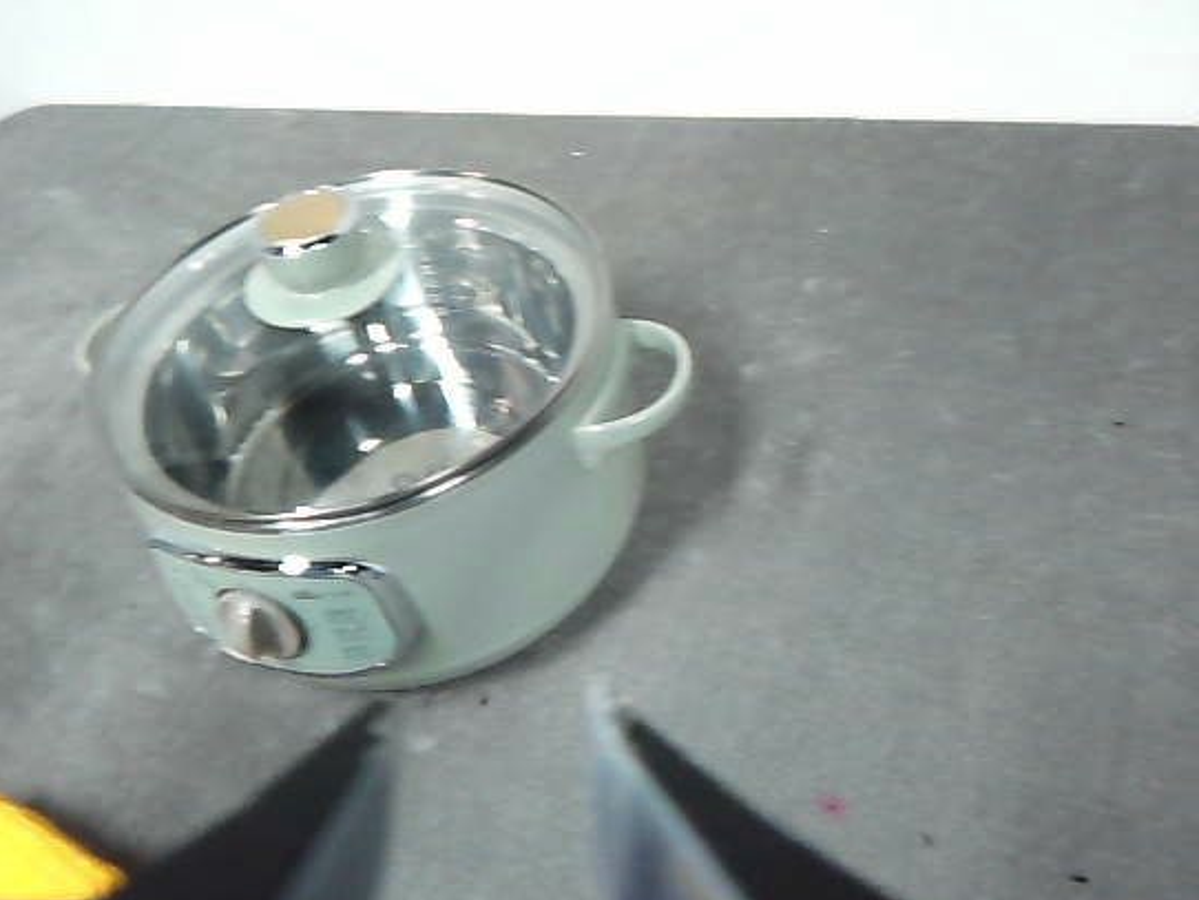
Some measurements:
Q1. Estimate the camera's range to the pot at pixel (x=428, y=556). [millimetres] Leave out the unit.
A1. 389

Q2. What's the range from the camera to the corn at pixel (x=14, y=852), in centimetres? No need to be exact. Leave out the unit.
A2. 43

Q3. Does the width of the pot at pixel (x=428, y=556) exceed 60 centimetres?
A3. No.

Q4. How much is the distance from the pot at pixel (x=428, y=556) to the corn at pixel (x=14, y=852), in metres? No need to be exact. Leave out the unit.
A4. 0.23

